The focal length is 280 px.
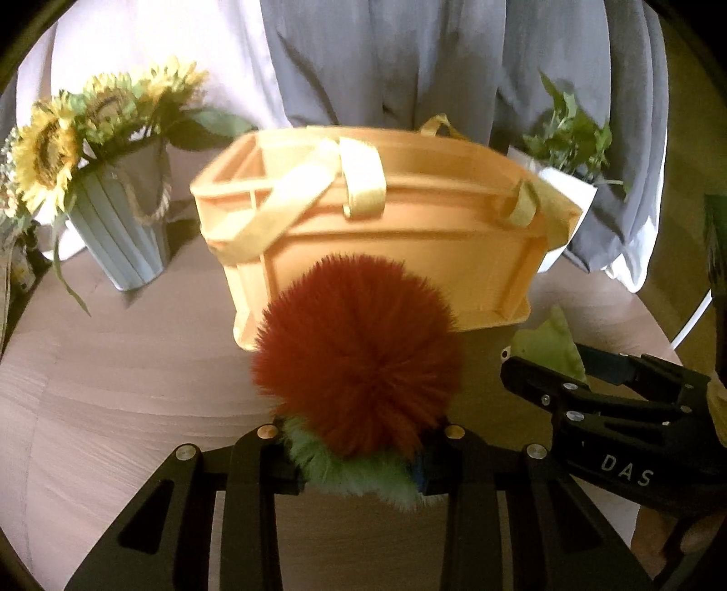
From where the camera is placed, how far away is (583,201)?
24.5cm

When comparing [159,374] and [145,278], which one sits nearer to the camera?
[159,374]

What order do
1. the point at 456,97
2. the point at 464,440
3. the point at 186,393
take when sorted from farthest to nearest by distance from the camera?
the point at 456,97, the point at 186,393, the point at 464,440

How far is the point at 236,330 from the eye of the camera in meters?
0.212

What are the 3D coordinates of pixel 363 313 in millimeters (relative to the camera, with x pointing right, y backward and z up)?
(1, -79, -1)

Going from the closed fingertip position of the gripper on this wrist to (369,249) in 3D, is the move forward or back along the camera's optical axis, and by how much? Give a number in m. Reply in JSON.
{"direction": "forward", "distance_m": 0.046}

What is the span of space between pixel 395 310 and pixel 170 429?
0.197 metres

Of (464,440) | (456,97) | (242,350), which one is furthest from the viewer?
(456,97)

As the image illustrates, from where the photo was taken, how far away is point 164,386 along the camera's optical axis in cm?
18.7

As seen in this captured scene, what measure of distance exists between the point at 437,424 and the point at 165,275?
1.128 feet

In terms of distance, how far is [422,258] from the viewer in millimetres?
190

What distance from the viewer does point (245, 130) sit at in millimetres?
278

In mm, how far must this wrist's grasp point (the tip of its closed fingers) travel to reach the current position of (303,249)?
88

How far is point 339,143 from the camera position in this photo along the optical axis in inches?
5.01

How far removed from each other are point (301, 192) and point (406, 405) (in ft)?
0.346

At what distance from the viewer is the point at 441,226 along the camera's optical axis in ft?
0.532

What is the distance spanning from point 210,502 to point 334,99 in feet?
1.360

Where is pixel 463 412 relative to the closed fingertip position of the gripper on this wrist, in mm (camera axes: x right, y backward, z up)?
(79, -64, -45)

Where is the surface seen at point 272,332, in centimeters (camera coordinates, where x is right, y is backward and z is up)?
(-2.7, -8.2, -0.7)

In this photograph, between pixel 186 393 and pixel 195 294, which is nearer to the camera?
pixel 186 393

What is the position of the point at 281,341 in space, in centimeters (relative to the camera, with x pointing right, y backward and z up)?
(-2.3, -7.9, -0.9)

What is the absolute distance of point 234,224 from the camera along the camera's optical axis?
13.3 cm

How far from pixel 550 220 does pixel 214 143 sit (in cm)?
38.2

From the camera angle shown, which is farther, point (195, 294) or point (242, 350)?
point (195, 294)

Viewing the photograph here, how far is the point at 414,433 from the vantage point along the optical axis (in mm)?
72

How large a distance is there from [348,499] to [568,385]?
5.60 inches

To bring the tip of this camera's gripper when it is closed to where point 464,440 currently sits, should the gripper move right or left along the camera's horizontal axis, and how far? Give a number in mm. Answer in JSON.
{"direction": "right", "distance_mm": 31}
